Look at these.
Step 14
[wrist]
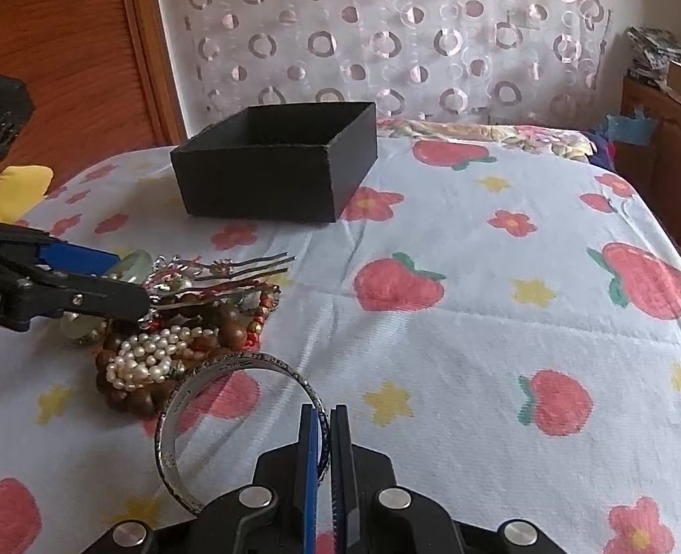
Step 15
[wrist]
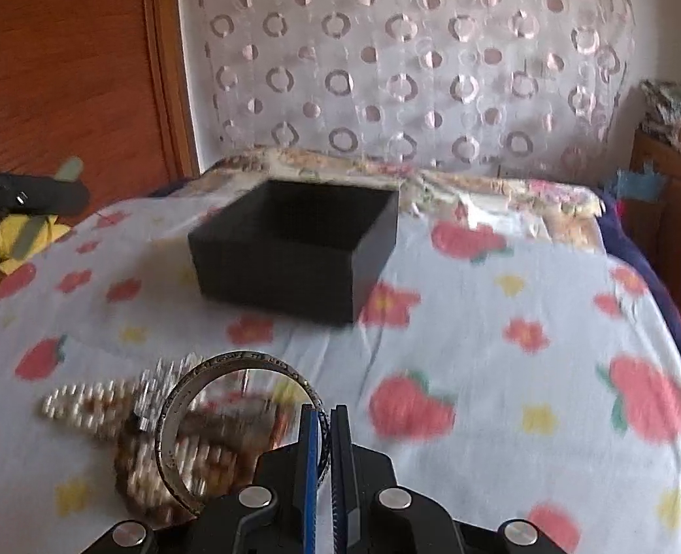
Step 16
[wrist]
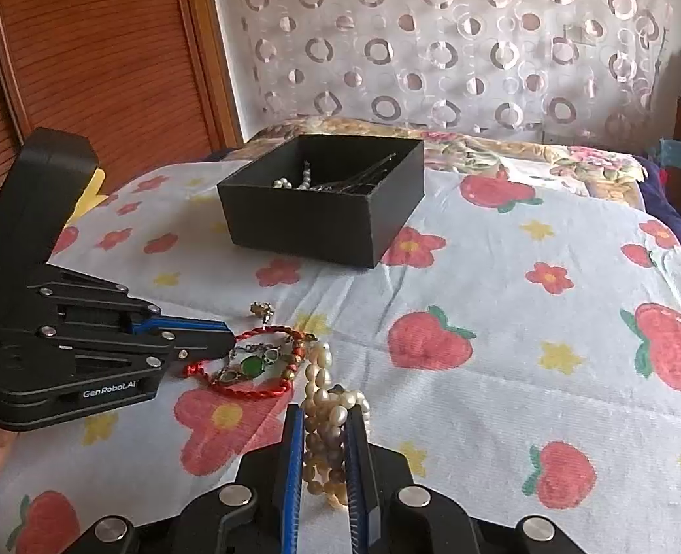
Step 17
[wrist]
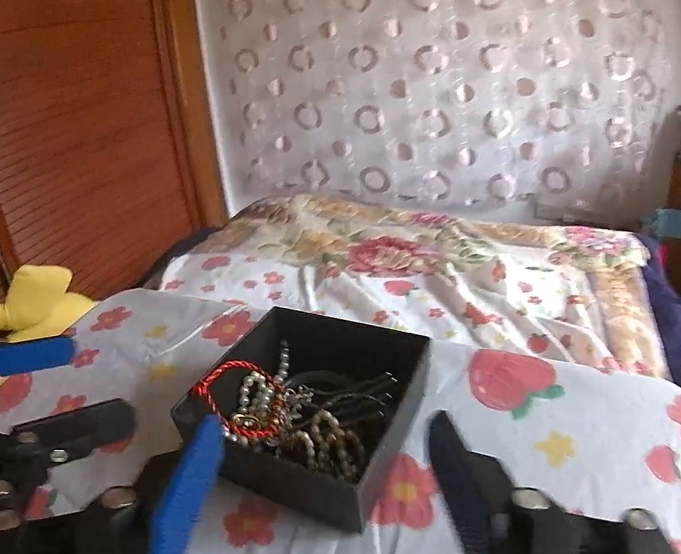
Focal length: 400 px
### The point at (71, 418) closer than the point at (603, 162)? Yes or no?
yes

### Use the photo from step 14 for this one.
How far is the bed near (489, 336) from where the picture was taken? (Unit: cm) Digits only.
18.3

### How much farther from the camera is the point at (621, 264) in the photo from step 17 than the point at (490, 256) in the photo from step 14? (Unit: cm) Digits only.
70.1

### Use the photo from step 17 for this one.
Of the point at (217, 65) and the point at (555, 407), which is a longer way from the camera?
point at (217, 65)

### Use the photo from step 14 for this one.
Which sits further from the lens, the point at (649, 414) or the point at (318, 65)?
point at (318, 65)

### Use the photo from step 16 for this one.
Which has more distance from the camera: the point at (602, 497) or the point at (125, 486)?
point at (125, 486)

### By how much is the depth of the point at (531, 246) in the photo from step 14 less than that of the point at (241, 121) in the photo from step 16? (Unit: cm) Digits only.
210.8

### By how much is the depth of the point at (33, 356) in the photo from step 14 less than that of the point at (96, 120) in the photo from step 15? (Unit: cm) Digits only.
74.7

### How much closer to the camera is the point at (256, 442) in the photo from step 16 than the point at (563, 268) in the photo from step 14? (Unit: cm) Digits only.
4.3

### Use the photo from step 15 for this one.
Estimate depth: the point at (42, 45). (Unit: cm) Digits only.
67.8

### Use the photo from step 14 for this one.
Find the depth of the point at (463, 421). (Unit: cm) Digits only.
14.7

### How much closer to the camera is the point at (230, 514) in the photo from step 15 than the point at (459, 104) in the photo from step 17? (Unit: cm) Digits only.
168.5

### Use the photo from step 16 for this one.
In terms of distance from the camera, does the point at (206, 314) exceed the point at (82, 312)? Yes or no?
yes

